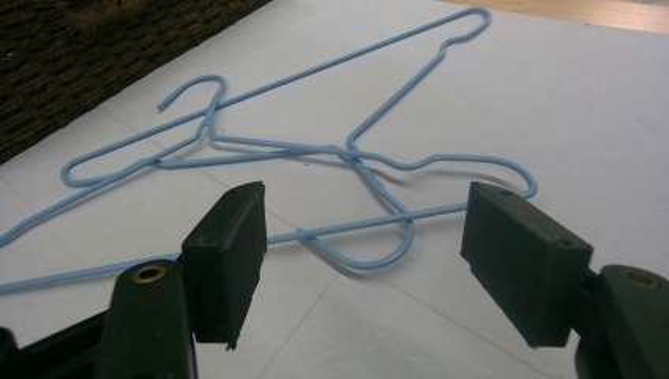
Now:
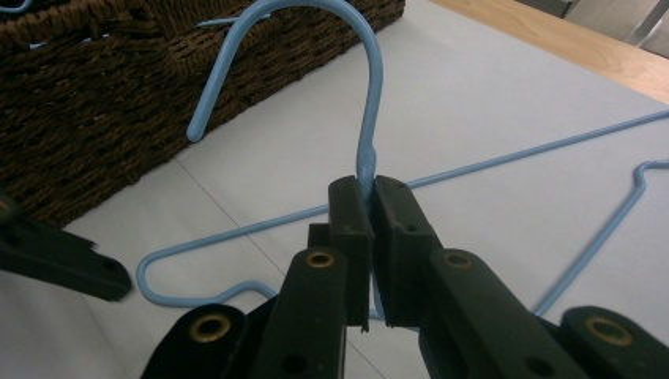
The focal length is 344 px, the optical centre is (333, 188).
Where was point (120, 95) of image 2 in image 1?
[36, 45]
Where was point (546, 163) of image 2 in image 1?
[378, 55]
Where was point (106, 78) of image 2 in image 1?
[20, 28]
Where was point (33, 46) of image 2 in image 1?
out of view
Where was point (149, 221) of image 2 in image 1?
[74, 145]
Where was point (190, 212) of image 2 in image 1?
[105, 134]
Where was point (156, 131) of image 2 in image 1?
[76, 81]
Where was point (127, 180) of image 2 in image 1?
[56, 122]
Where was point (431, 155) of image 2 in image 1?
[291, 67]
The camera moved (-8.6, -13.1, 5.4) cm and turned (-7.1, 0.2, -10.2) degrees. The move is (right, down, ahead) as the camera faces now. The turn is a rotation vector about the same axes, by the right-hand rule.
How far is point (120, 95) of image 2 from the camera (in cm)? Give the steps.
Match in image 1: (36, 45)
Lens distortion: small
Without the rotation = (36, 45) rotated by (7.1, -0.2, 10.2) degrees = (48, -64)
Shift in y = -64 - 95 = -159 px
Pixels from centre = -64 - 188 = -252 px
Depth = (focal length × move down - pixels from centre × move ahead) / shift = (344 × (-13.1) - (-252) × 5.4) / (-159) = (-4506.4 - (-1360.8)) / (-159) = -3145.6 / (-159) = 19.8 cm
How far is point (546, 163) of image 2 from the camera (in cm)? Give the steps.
Match in image 1: (378, 55)
Lens distortion: small
Without the rotation = (378, 55) rotated by (7.1, -0.2, 10.2) degrees = (407, 14)
Shift in y = 14 - 163 = -149 px
Pixels from centre = 14 - 188 = -174 px
Depth = (focal length × move down - pixels from centre × move ahead) / shift = (344 × (-13.1) - (-174) × 5.4) / (-149) = (-4506.4 - (-939.6)) / (-149) = -3566.8 / (-149) = 23.9 cm
